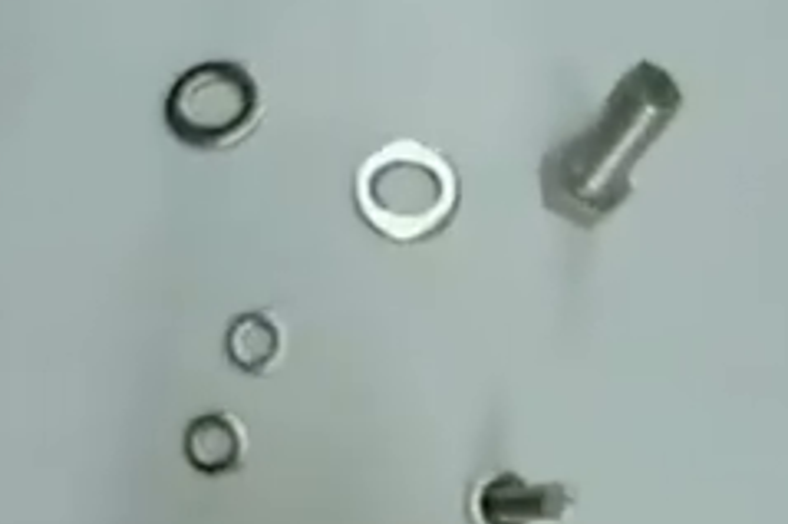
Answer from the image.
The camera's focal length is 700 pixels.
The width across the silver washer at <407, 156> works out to 1.3 in.
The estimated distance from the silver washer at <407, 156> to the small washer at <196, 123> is 2.9 in.
